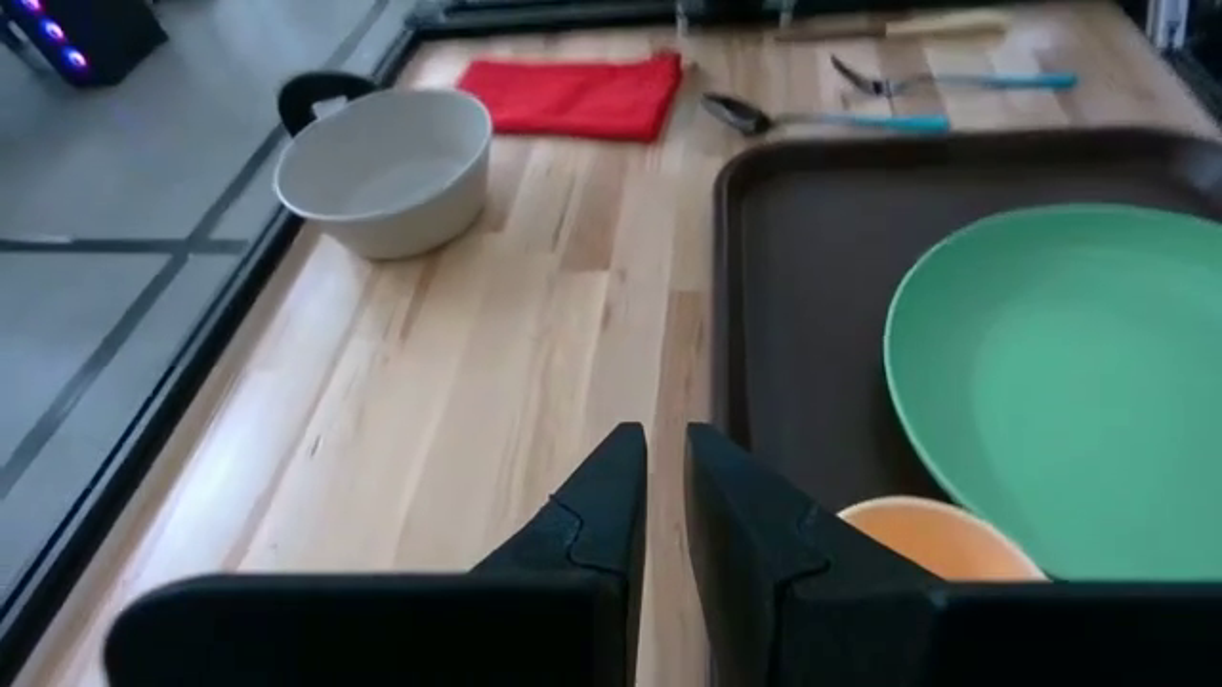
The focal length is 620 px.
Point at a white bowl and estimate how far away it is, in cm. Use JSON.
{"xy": [384, 165], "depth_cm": 54.9}
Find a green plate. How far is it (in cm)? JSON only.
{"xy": [1054, 340], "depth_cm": 36.2}
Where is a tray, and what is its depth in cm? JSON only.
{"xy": [833, 210], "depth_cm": 46.7}
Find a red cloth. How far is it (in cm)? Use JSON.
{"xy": [575, 98], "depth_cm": 60.0}
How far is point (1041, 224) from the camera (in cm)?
38.0
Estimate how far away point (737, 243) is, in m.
0.45
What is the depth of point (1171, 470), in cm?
30.7
